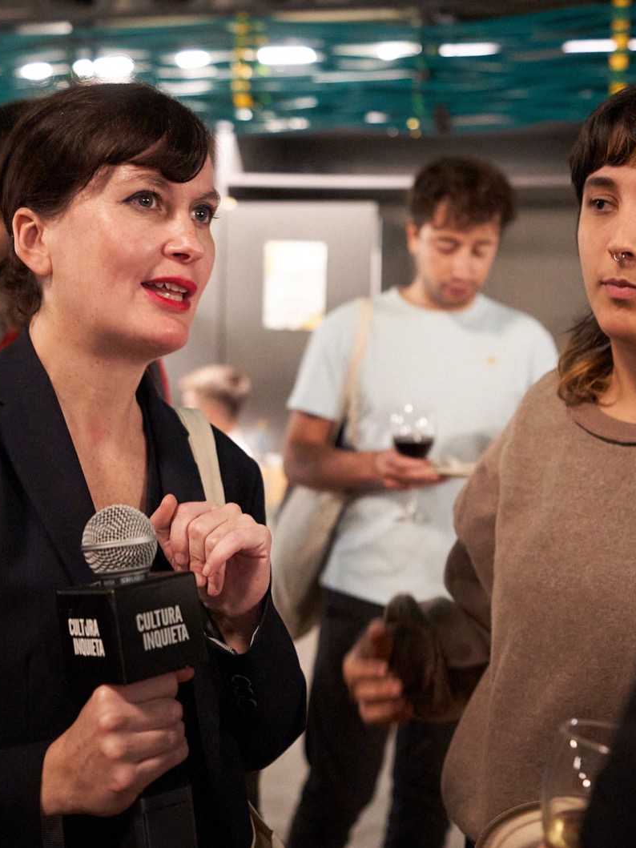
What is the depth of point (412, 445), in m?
2.791
